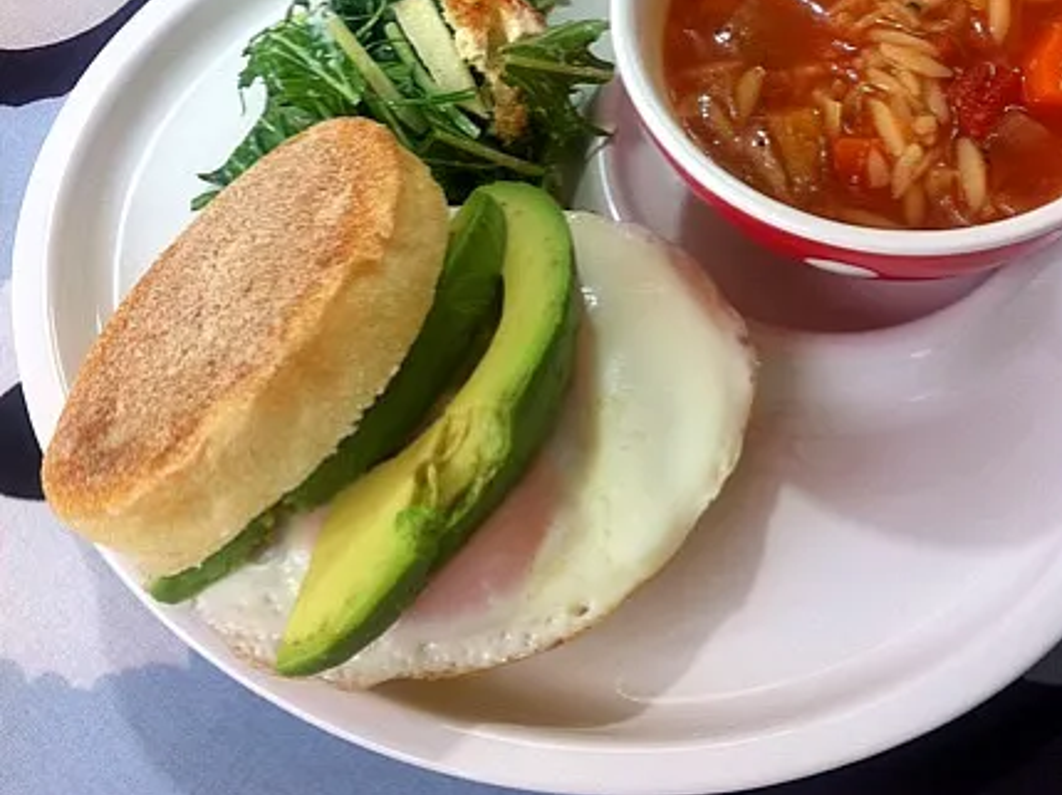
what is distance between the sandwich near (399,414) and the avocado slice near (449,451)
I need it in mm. Somewhere around 17 millimeters.
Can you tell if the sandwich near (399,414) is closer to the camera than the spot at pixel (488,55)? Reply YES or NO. YES
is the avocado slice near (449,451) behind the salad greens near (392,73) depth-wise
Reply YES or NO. NO
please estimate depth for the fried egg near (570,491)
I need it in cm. Approximately 44.2 centimeters.
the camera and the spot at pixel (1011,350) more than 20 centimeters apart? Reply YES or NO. YES
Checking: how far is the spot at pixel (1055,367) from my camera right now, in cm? Around 46.7 centimeters.
